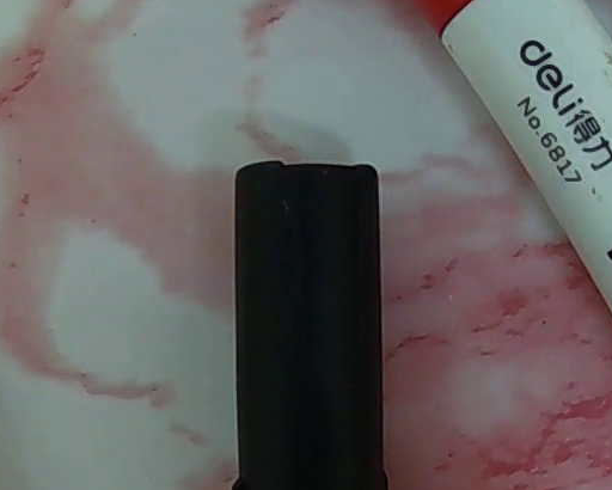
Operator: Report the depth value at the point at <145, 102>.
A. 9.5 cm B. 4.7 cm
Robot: A
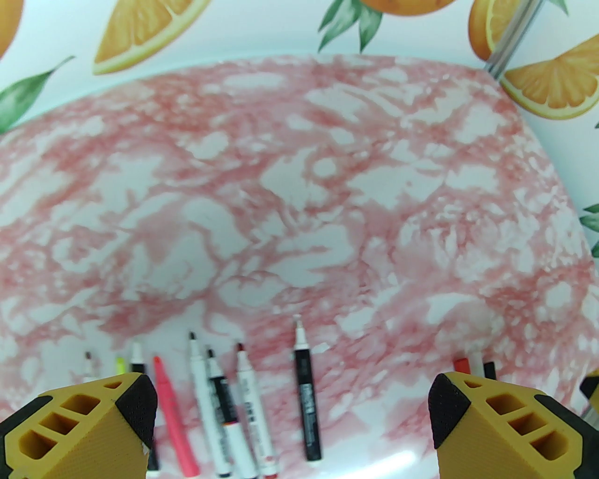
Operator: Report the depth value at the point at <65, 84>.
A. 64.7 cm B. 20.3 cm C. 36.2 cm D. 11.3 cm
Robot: C
